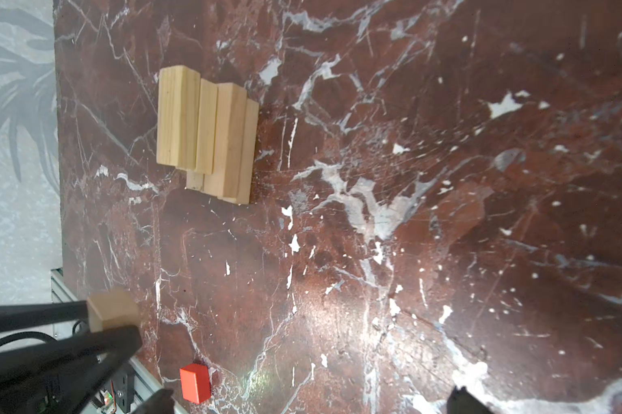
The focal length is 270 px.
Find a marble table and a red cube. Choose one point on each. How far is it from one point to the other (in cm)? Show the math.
Marble table: at (477, 126), depth ≈ 13.5 cm
Red cube: at (194, 382), depth ≈ 27.9 cm
Difference in the image plane ≈ 27.2 cm
Depth difference = 27.9 - 13.5 = 14.4 cm
Distance = √(difference in the image plane² + depth difference²) = √(27.2² + 14.4²) = 30.8 cm
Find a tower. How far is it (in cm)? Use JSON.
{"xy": [206, 135], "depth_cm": 20.1}
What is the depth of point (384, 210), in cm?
16.6
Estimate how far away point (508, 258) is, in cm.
13.2
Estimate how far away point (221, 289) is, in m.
0.265
